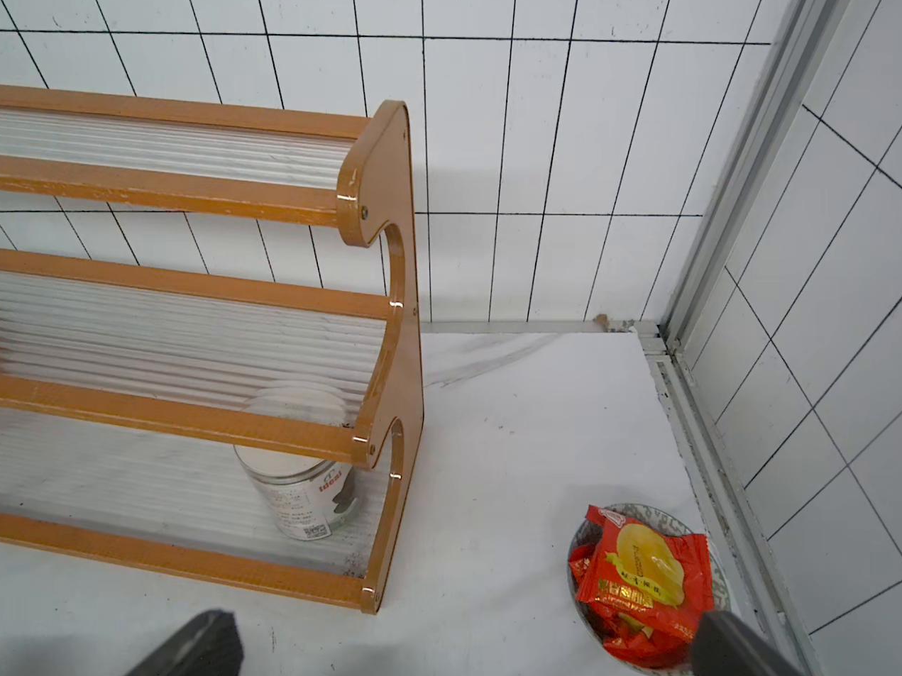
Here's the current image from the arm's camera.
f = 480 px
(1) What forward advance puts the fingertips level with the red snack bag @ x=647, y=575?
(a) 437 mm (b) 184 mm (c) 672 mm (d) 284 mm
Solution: (b)
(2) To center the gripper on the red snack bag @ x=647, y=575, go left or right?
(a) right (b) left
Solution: (a)
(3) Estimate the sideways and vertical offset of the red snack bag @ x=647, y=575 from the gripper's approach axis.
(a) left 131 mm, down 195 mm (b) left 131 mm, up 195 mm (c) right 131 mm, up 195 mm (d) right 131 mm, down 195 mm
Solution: (d)
